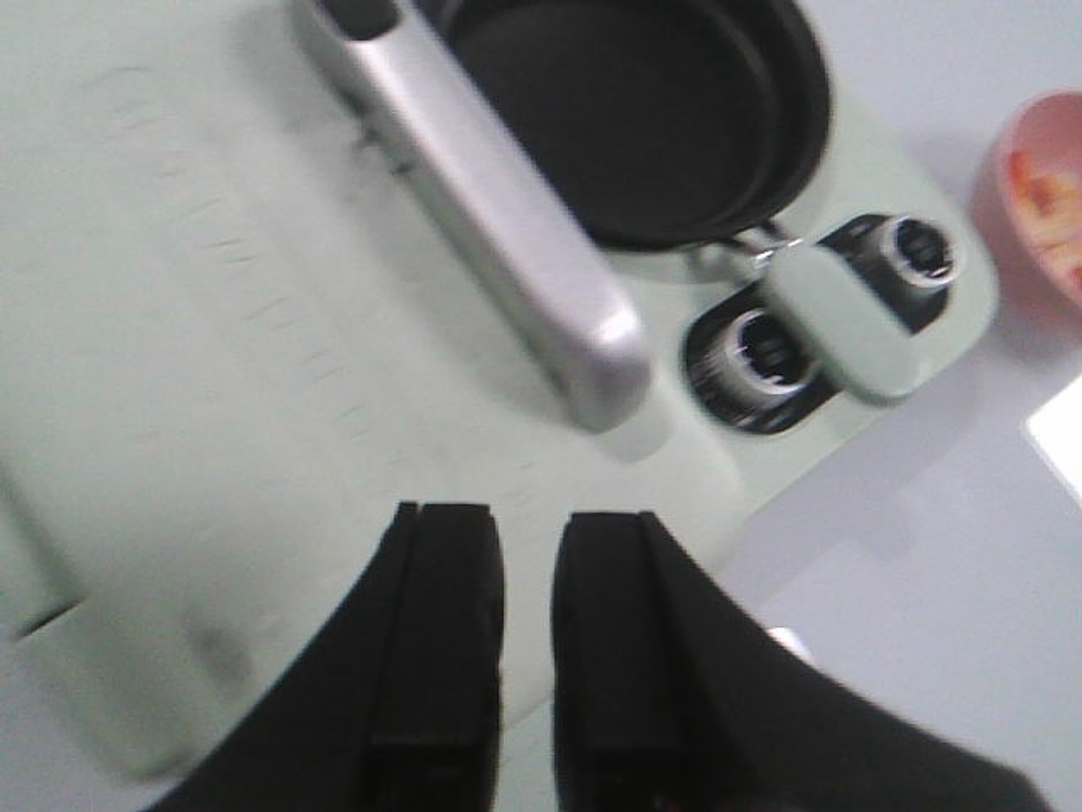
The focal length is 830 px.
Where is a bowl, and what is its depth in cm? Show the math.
Position in the image: (1008, 186)
Opposite edges: (1026, 105), (1026, 317)
Span in pixels = 317 − 105 = 212 px
Actual span ≈ 10.0 cm
Distance = focal length × actual span / span in pixels = 830 × 10.0 / 212 = 39.2 cm
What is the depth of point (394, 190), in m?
0.235
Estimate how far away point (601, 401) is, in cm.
21.0
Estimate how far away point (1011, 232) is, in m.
0.361
